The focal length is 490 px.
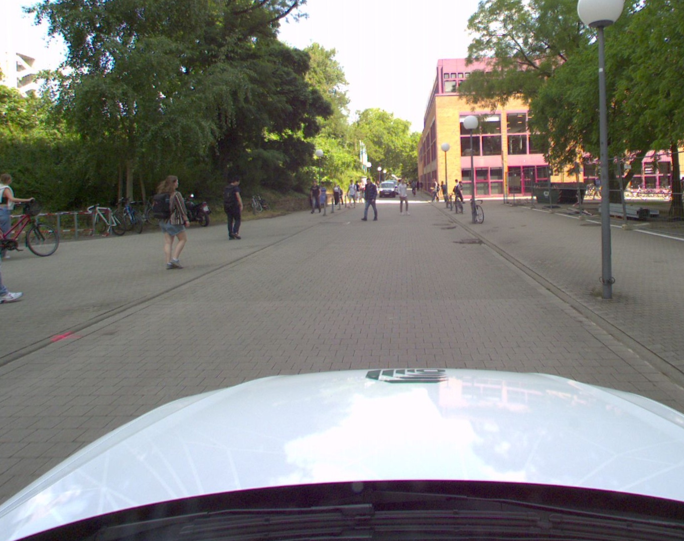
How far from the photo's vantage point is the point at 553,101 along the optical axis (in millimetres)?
17999

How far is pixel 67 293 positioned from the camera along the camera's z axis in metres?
7.83

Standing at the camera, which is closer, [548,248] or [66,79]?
[548,248]

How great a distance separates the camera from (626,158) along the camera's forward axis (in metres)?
14.1

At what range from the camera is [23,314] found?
21.6ft

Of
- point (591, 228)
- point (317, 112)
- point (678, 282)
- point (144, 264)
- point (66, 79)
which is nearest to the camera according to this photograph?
point (678, 282)

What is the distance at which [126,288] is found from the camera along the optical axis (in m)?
8.00

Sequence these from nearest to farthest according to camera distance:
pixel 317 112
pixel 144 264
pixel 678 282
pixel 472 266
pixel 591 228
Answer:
pixel 678 282, pixel 472 266, pixel 144 264, pixel 591 228, pixel 317 112

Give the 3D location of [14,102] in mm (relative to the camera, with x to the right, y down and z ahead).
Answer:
(-15390, -7968, 24082)

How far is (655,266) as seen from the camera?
7452mm

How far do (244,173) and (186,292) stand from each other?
2107 centimetres

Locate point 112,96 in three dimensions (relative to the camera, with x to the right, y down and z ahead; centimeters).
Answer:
(-632, -479, 1375)

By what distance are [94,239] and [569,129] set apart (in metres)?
17.2

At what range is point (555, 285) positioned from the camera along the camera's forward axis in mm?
6935

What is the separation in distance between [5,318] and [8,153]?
14.0 metres

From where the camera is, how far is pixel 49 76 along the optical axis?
17152 mm

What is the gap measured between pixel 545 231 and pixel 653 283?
22.8ft

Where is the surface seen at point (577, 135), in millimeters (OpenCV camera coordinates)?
(9211, -5114, 17466)

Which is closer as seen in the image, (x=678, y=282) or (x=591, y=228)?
(x=678, y=282)

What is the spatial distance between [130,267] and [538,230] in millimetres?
10378

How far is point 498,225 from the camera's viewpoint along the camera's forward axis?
1586cm

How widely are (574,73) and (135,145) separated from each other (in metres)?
14.7

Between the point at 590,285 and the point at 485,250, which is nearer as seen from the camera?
the point at 590,285
